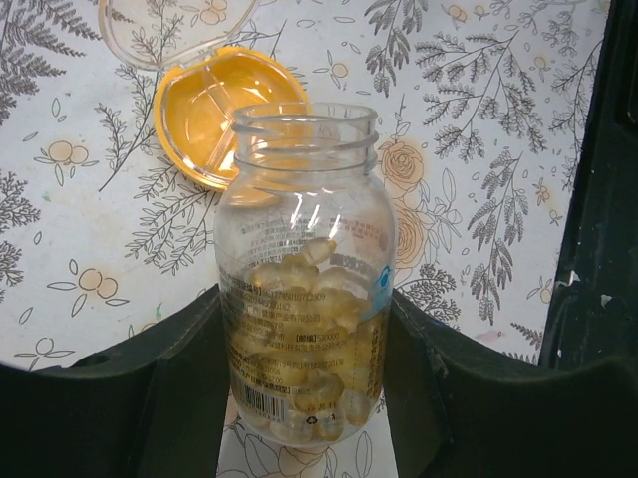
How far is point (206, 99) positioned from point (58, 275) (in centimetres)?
10.4

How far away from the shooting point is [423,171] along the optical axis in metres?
0.223

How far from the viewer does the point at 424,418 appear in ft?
0.272

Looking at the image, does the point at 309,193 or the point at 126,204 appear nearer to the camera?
the point at 309,193

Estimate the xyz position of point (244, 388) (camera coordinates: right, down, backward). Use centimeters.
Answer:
(-1.9, 4.2, -11.1)

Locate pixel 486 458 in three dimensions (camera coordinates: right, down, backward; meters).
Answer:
(0.027, 0.034, -0.060)

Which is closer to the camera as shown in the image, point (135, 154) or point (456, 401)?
point (456, 401)

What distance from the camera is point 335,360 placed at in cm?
10.3

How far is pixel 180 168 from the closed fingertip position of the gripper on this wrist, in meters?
0.079

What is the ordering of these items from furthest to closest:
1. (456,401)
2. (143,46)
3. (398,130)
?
(398,130)
(143,46)
(456,401)

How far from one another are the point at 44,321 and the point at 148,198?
67 millimetres

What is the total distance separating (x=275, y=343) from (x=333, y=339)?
0.015 meters

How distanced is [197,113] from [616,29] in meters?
0.319

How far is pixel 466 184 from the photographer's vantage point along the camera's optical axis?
0.229 m

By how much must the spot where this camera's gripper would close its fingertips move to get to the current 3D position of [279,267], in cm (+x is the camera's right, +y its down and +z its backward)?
(-0.6, -1.2, 5.4)

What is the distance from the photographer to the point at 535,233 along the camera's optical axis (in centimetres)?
23.5

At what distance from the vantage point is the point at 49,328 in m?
0.162

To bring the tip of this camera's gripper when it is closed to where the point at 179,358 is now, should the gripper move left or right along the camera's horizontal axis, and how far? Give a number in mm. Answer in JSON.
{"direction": "left", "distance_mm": 26}

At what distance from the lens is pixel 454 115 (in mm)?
237

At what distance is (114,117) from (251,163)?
12.8 cm

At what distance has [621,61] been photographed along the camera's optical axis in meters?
0.286

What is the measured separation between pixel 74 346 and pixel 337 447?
0.125 meters

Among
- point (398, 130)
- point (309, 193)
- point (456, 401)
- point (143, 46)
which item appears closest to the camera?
point (456, 401)

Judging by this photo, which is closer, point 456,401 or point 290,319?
point 456,401

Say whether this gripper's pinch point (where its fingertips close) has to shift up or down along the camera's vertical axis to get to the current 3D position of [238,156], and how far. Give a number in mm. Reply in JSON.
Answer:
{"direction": "up", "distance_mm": 40}

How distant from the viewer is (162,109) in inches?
6.83

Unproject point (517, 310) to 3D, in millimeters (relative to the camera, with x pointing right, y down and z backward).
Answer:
(118, 39, -221)
